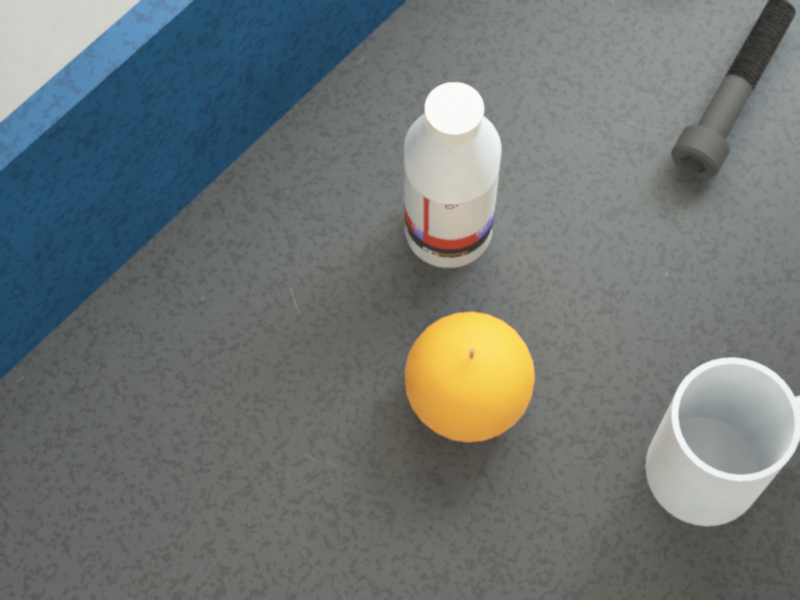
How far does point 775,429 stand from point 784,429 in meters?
0.017

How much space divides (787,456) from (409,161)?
0.819ft

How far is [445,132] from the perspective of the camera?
0.773 meters

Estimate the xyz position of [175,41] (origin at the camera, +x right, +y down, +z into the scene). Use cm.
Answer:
(-11.6, -13.3, 77.9)

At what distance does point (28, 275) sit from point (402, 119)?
0.256 metres

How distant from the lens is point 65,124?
2.458 ft

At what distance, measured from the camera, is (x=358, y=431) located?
867mm

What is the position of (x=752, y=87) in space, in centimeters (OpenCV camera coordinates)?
(21.6, -13.0, 92.7)

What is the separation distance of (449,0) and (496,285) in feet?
0.658

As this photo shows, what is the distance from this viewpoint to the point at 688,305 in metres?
0.894

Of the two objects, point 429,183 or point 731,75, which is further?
point 731,75

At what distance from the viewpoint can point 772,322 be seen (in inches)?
35.01

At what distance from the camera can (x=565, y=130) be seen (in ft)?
3.079

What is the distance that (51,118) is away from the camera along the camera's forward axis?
741 mm

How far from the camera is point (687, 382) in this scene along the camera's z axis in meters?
0.776

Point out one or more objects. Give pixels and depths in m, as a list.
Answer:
- bolt (732, 95): 0.918 m

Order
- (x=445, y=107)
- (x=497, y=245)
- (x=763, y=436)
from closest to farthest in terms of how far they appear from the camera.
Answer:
(x=445, y=107) < (x=763, y=436) < (x=497, y=245)

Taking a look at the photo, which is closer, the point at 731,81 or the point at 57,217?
the point at 57,217
